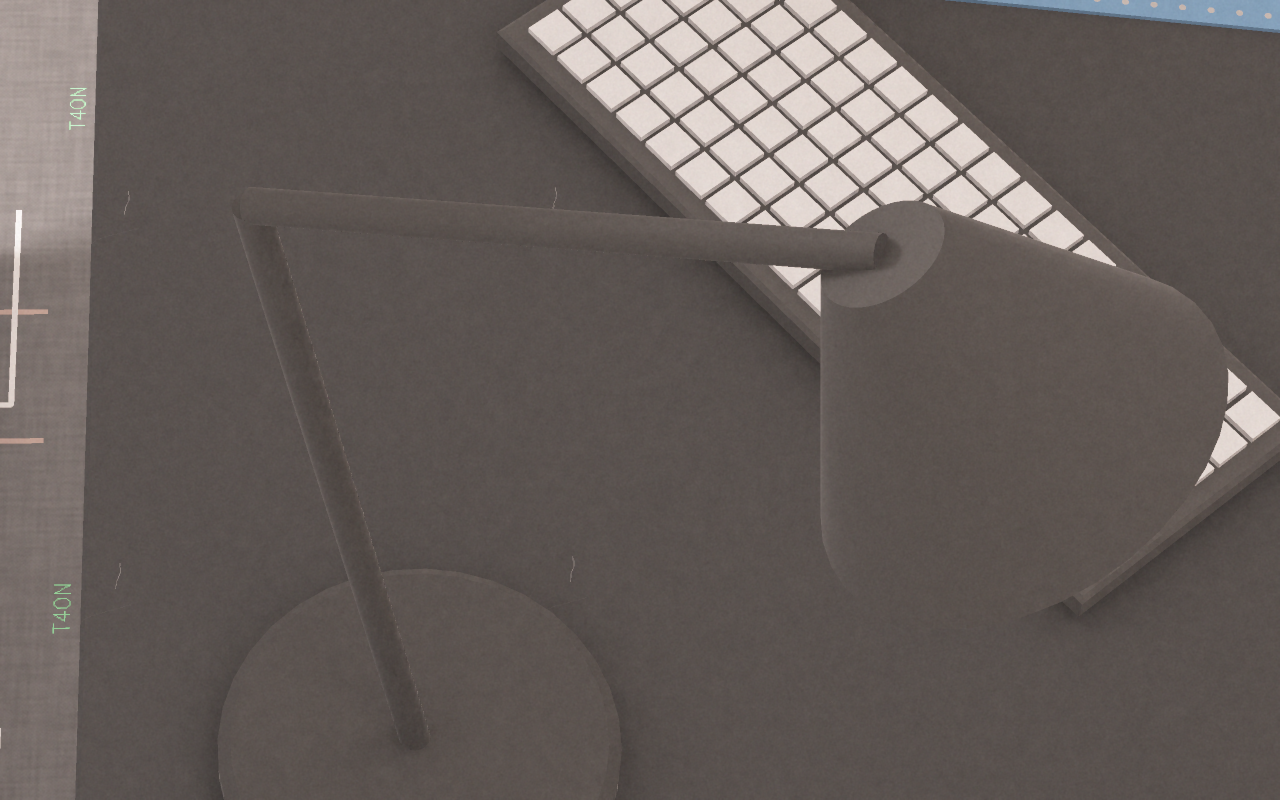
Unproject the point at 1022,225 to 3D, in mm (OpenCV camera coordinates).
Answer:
(158, -72, 1631)

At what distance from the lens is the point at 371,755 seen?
148.5cm

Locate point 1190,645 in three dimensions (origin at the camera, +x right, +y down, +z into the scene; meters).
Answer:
(0.217, 0.097, 1.550)

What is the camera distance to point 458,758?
148.6 cm

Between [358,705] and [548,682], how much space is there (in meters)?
0.07

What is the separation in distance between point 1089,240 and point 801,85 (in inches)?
5.53

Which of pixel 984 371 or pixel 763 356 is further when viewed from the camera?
pixel 763 356

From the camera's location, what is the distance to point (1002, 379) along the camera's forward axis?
1.12 m

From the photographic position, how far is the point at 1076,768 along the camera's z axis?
1.52 meters

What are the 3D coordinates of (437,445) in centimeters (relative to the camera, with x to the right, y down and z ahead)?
(-8.1, 1.8, 158.0)

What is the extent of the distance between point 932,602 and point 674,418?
0.45 meters

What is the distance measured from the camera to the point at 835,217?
1630 mm

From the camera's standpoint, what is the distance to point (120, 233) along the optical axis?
162.5cm

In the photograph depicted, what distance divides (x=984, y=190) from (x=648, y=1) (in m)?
0.17

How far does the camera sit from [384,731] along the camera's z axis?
149.0 cm

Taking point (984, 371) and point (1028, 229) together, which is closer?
point (984, 371)

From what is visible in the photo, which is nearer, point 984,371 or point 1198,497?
point 984,371

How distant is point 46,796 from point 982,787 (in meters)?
0.95

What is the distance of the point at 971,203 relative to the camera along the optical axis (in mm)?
1634

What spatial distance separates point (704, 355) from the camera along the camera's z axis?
63.37 inches

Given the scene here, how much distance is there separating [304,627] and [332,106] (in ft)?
0.86
